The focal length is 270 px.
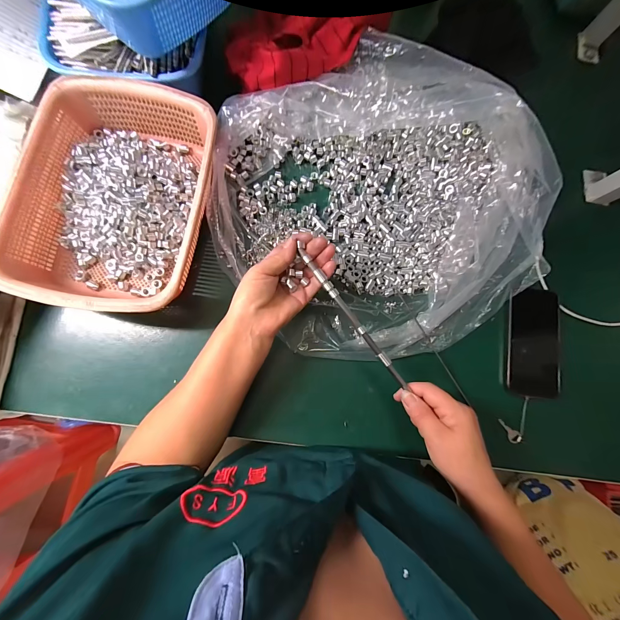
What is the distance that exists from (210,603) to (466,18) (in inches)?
30.27

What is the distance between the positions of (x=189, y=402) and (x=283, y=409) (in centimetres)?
12.4

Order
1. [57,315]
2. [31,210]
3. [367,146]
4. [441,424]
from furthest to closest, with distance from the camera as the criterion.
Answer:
[367,146]
[57,315]
[31,210]
[441,424]

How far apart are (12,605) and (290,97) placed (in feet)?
1.816

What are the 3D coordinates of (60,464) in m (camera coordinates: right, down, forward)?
(-0.692, 0.428, 0.762)

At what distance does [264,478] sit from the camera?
9.00 inches

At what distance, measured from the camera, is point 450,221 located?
0.409 m

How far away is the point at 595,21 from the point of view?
468 millimetres

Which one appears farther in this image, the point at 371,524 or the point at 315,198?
the point at 315,198

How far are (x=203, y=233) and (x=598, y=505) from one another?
1.302 meters

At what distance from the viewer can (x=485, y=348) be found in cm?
41.3

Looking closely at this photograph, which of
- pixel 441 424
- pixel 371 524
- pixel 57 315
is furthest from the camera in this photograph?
pixel 57 315

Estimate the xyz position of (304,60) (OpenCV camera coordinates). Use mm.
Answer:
(-8, -341, 376)

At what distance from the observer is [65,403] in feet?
1.135

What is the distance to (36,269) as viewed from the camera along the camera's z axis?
0.344m

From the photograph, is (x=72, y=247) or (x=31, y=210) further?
(x=72, y=247)

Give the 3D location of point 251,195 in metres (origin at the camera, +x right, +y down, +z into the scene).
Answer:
(-0.087, -0.172, 0.412)

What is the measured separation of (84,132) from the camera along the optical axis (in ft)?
1.271

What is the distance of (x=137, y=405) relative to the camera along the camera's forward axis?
360 mm

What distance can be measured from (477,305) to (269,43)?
1.540 ft

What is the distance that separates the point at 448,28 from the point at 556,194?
36.2 centimetres

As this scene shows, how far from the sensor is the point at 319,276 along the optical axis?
328 millimetres
